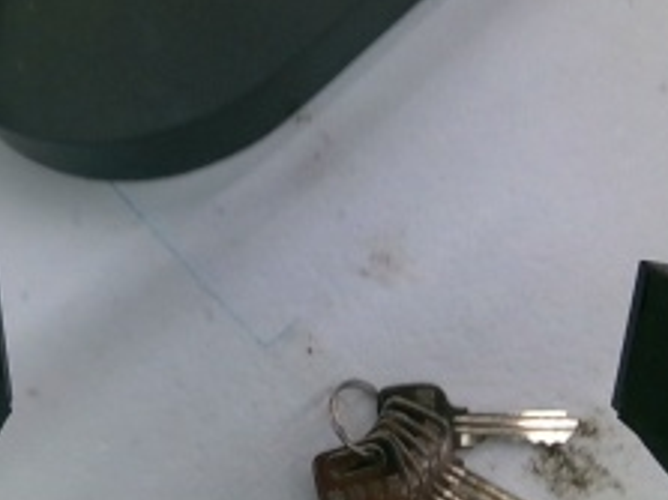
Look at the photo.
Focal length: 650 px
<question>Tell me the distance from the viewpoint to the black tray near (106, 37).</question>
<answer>Close to 8.5 in.</answer>
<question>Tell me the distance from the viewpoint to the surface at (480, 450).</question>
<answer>Close to 7.1 in.</answer>
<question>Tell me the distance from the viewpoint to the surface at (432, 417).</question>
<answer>Close to 7.0 in.</answer>
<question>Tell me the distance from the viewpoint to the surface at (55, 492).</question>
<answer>Close to 6.9 in.</answer>
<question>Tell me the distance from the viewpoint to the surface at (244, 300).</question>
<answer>Close to 7.5 in.</answer>
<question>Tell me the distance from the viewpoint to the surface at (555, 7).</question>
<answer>Close to 8.6 in.</answer>
